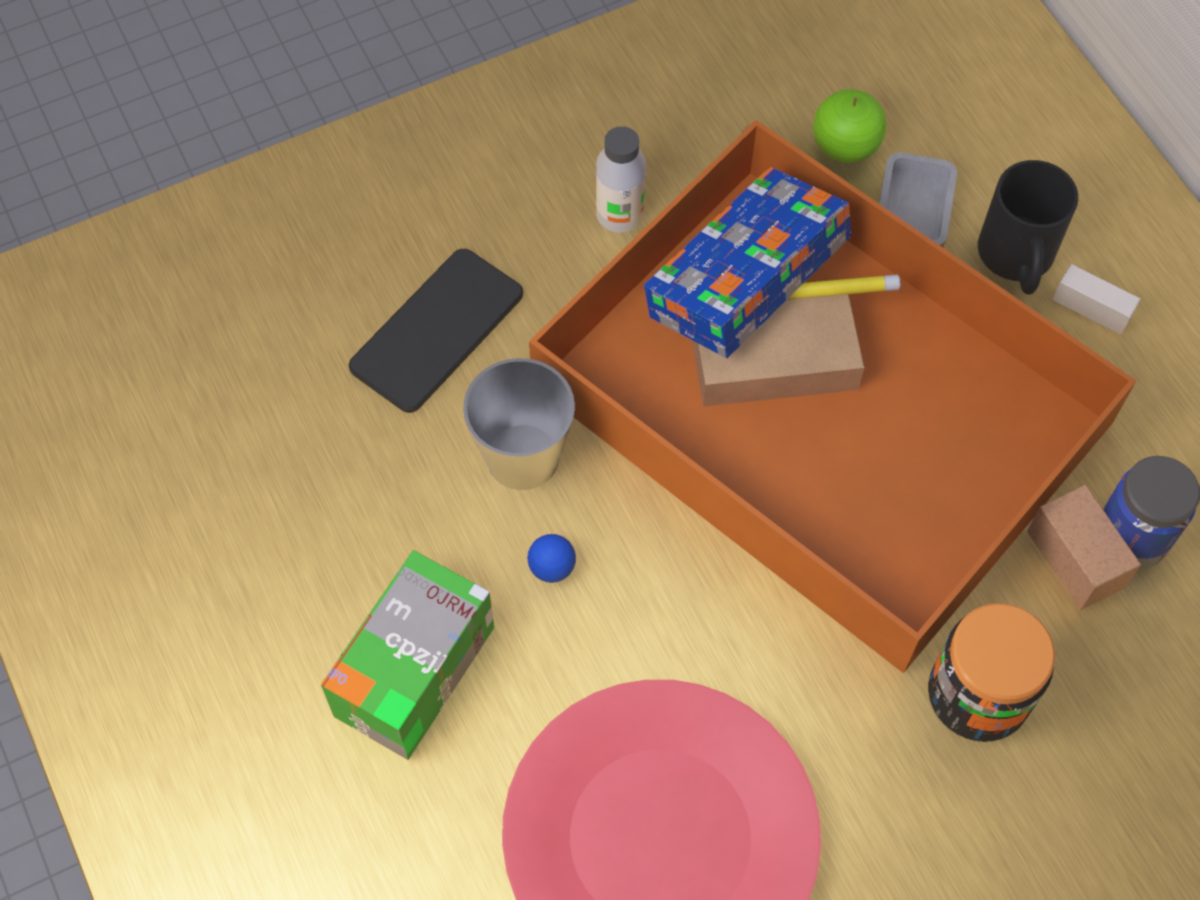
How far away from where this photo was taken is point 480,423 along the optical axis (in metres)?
1.493

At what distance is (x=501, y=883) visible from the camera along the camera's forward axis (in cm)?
136.9

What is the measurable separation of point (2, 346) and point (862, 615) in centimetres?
77.6

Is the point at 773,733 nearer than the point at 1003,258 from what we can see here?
Yes

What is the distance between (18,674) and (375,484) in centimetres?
32.3

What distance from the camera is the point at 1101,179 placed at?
5.444ft

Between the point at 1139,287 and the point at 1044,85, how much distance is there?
231mm

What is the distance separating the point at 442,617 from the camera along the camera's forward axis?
1.380 meters

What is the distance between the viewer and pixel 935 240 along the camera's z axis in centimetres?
160.3

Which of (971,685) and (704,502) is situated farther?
(704,502)

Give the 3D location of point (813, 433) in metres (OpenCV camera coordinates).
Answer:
(0.182, -0.014, 1.538)

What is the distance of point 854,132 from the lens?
1.617 meters

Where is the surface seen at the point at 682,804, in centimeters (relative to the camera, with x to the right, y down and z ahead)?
(6.4, 27.3, 139.2)

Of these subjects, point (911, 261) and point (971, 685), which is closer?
point (971, 685)

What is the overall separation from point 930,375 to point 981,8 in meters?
0.416

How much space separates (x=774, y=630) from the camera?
146.1 cm

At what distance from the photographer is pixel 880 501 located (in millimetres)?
1509
